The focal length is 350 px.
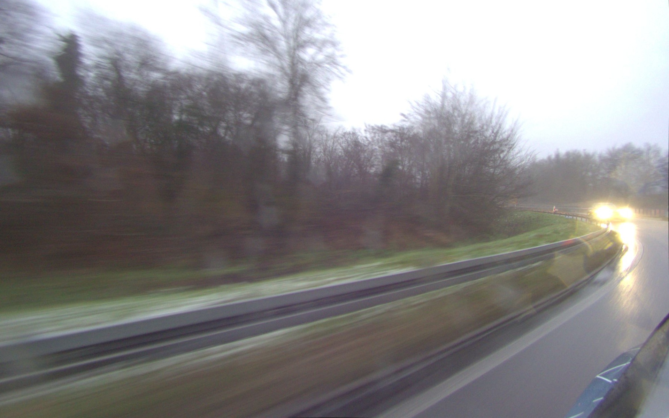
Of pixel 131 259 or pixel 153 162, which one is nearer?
pixel 131 259

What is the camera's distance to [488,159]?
2539 cm

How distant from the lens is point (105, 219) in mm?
9161

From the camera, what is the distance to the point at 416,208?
1796 cm

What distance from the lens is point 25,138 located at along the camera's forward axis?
10360mm

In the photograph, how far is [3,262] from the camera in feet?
25.3

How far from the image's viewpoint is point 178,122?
14.9 m

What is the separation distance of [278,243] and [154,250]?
4285 mm

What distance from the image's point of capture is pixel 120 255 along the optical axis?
28.9ft

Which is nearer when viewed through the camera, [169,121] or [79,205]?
[79,205]

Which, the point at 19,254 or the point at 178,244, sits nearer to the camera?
the point at 19,254

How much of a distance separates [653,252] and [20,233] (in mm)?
17725

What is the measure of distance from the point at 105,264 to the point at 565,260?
11.3m

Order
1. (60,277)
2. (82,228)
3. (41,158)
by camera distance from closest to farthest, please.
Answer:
(60,277) < (82,228) < (41,158)

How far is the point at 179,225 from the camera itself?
10.3m

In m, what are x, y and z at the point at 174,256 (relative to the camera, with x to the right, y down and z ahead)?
(-4.35, 1.39, 9.66)

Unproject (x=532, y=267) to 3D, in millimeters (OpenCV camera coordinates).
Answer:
(4273, 1272, 7295)

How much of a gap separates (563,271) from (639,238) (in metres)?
12.6

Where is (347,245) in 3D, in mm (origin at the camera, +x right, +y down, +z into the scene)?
(697, 1527, 13639)

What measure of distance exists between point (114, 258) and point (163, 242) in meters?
1.53

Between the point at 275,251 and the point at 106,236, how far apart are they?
4.80 metres

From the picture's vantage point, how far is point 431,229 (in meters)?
17.4

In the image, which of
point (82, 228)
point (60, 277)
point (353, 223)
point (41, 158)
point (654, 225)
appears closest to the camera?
point (60, 277)
